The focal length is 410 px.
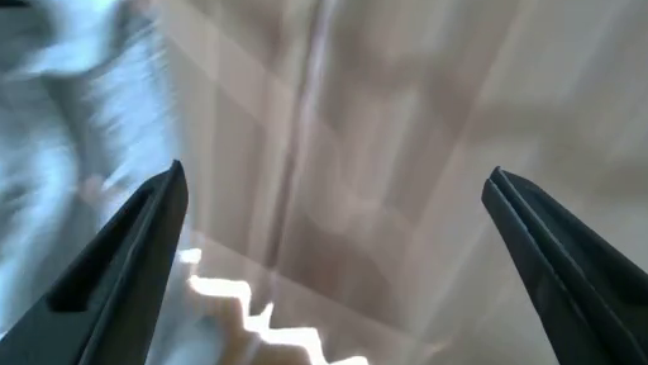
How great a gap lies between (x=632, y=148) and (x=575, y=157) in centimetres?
6.2

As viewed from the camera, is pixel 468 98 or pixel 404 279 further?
pixel 404 279

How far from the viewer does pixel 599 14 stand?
471 mm

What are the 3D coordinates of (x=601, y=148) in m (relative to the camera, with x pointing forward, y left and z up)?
(0.542, -0.360, 0.043)

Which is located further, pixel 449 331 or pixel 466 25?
pixel 449 331

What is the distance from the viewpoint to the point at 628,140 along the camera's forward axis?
1.716ft

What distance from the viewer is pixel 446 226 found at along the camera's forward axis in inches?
28.09

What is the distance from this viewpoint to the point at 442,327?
844 mm

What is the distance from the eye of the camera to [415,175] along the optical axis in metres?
0.691

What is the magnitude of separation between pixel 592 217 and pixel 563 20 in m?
0.280

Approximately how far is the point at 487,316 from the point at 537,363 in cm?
12.9

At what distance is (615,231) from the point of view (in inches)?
23.19

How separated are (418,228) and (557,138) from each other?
0.271 meters

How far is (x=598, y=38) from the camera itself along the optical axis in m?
0.483

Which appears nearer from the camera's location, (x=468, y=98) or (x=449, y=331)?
(x=468, y=98)

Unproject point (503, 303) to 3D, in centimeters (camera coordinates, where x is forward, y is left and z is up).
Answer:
(74.6, -32.6, -22.0)

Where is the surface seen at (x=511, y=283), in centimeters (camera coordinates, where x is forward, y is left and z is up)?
(72.0, -32.9, -17.6)

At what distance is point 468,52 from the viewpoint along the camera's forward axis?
0.555m

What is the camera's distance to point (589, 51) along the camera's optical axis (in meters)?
0.493

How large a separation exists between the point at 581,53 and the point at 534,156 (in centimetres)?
14.6

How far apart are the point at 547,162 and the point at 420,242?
0.260m
